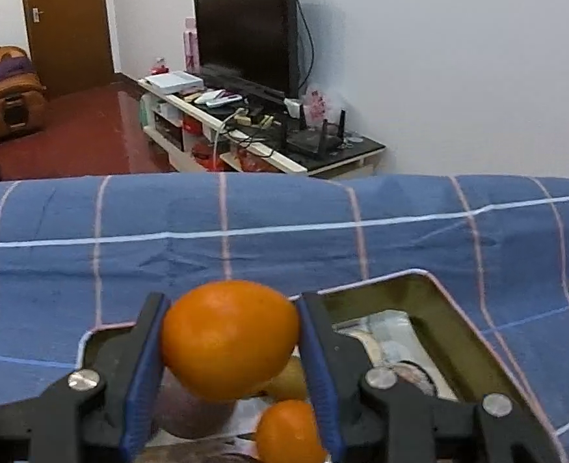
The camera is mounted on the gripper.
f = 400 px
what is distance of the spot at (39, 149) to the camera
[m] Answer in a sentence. That's 2.43 metres.
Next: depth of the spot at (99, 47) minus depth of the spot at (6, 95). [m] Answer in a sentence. It's 1.23 metres deeper.
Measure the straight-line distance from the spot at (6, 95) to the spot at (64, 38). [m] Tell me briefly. roughly 1.35 metres
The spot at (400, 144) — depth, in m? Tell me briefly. Roughly 1.32 metres from the viewpoint.
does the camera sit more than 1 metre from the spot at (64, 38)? yep
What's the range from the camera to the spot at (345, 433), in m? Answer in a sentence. That's 0.07 metres.
